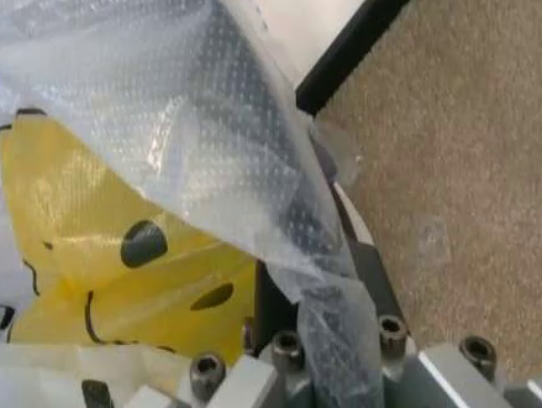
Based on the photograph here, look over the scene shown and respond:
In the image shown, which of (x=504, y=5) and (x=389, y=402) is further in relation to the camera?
(x=504, y=5)

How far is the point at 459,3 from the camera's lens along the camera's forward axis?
453 mm

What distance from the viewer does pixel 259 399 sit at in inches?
3.01

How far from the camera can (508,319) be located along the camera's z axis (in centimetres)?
37.7

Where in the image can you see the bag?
(133, 233)

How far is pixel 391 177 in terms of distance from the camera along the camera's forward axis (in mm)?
472

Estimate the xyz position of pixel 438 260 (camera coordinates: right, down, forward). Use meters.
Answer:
(0.178, 0.045, 0.425)

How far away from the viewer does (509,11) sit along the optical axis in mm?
420

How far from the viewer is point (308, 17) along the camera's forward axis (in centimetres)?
44.9

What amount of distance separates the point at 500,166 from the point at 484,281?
88mm

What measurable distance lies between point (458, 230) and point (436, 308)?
0.065 metres

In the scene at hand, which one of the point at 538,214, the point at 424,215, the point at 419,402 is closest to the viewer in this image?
the point at 419,402

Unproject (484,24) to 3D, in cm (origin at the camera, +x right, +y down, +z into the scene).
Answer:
(22.7, -14.2, 43.4)

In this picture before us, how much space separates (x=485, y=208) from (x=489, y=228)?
0.016 metres

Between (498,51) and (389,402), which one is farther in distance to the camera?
(498,51)

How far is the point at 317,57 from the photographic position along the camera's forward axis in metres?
0.491

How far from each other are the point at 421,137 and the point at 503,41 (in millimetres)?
105

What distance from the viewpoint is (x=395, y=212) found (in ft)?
1.519
